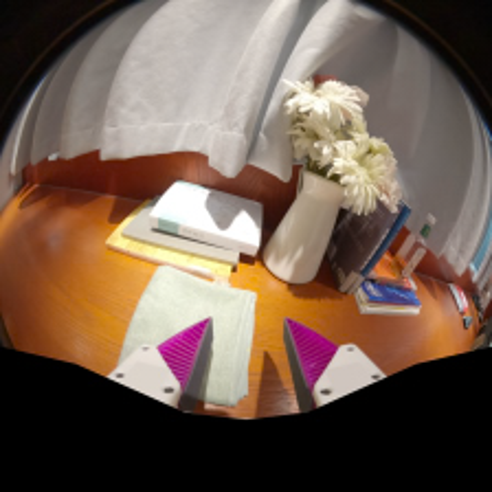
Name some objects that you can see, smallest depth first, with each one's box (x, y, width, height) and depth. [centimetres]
white flower: [286, 79, 116, 136], 19.0 cm
dark blue book: [347, 200, 64, 94], 26.9 cm
light green cloth: [119, 266, 138, 140], 28.4 cm
yellow book: [105, 200, 128, 81], 34.5 cm
white vase: [264, 169, 81, 114], 35.4 cm
gray book: [121, 200, 118, 66], 36.0 cm
small blue book: [360, 279, 62, 29], 37.5 cm
white book: [149, 180, 115, 77], 37.6 cm

